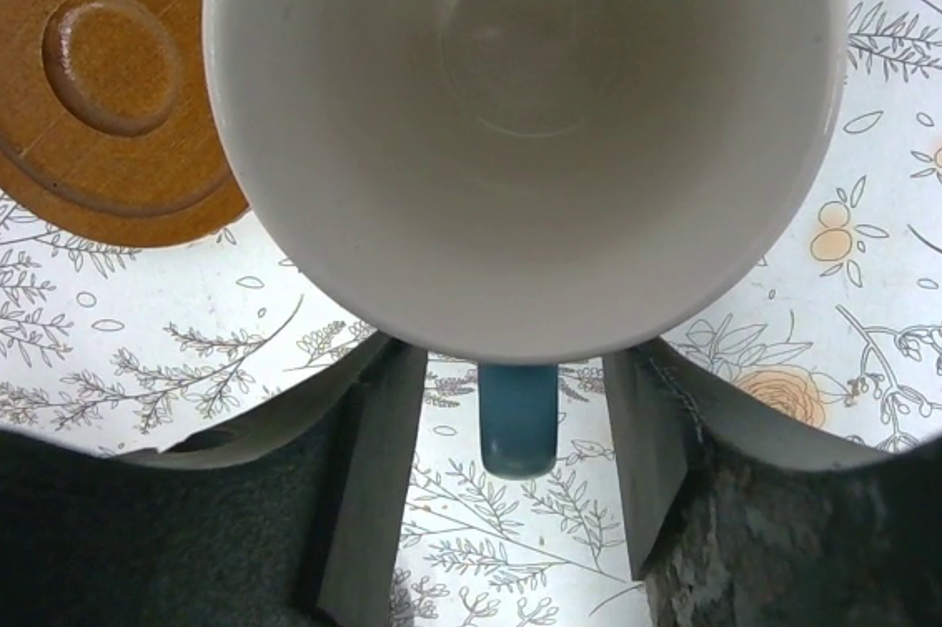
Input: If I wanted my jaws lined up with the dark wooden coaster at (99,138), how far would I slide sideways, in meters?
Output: 0.125 m left
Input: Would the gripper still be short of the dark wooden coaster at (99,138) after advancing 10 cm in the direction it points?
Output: nope
